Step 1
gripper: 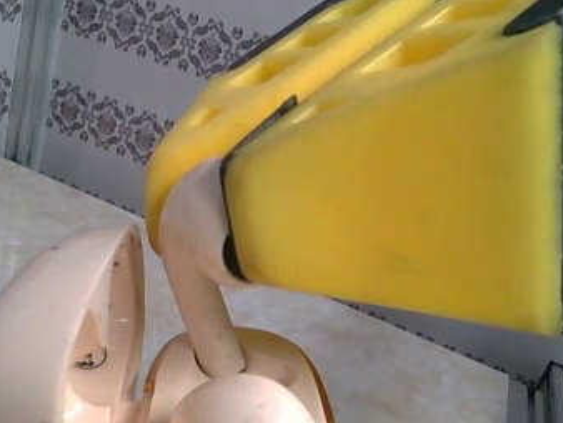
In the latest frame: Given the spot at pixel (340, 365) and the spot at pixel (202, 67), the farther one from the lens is the spot at pixel (202, 67).
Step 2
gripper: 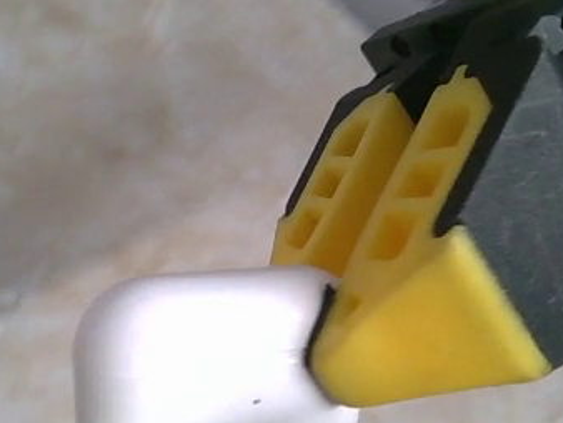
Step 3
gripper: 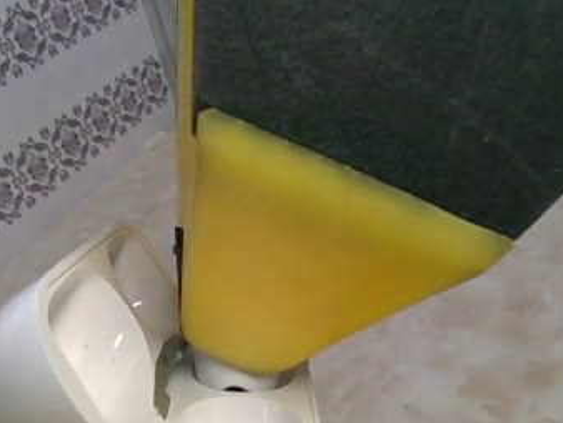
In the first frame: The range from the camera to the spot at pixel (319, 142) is 7 cm.
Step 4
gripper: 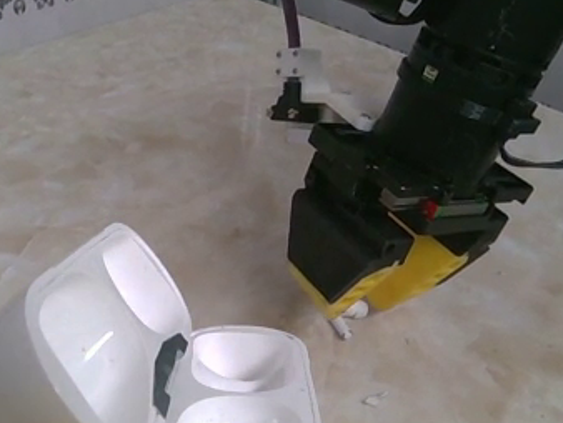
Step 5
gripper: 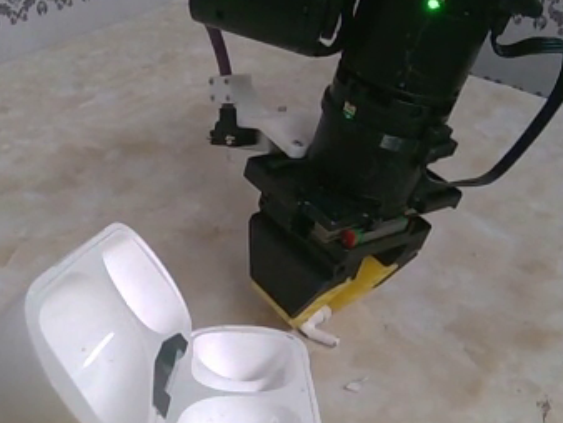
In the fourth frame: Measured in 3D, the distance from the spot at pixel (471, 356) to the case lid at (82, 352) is 35 cm.
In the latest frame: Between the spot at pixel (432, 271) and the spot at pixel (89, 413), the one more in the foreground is the spot at pixel (89, 413).
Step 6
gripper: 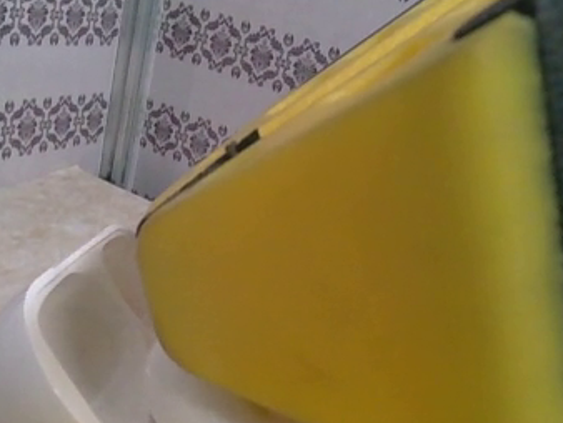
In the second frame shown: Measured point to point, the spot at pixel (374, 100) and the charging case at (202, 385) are 8 cm apart.
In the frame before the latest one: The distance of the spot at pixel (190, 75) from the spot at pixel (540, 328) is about 41 cm.
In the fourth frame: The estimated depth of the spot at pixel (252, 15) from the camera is 79 cm.
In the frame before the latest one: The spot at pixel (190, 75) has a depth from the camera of 66 cm.
